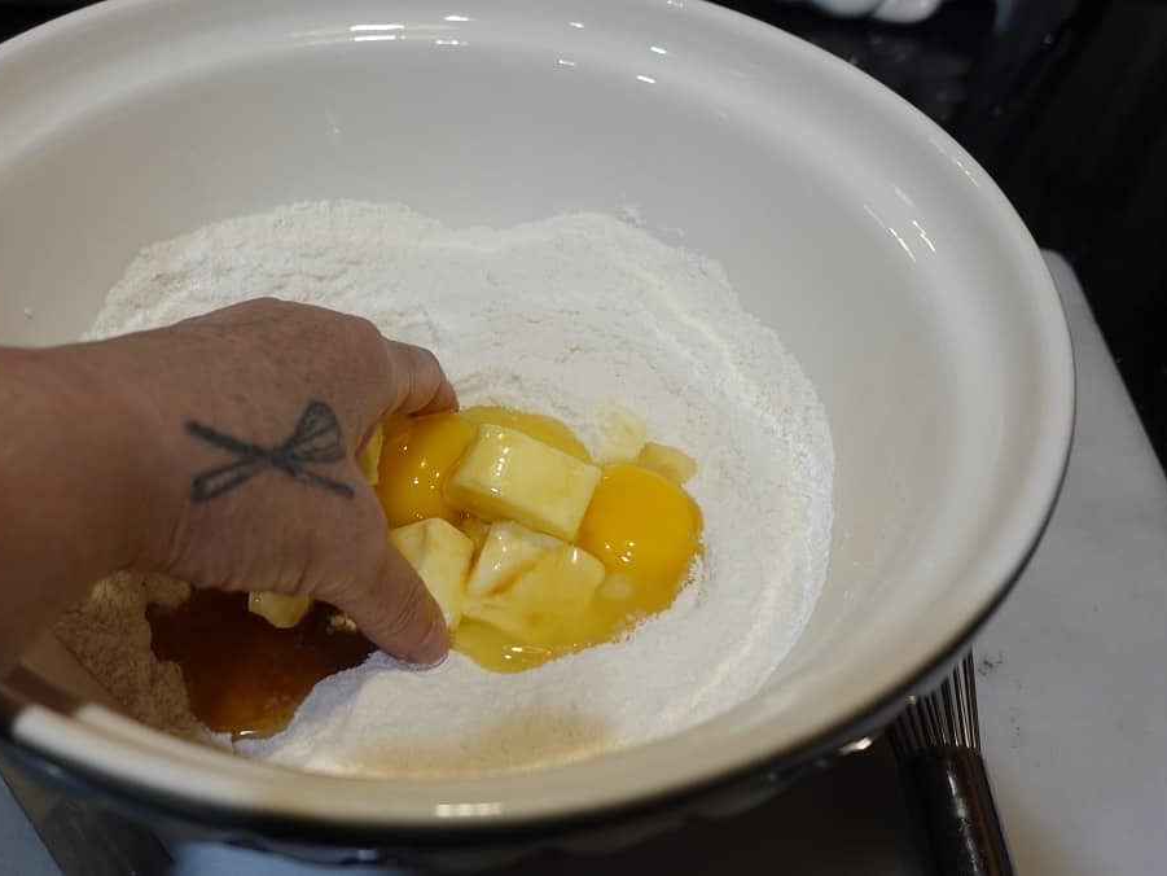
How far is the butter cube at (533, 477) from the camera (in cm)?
36.1
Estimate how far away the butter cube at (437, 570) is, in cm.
35.3
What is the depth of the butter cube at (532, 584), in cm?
35.1
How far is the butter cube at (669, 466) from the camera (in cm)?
39.8
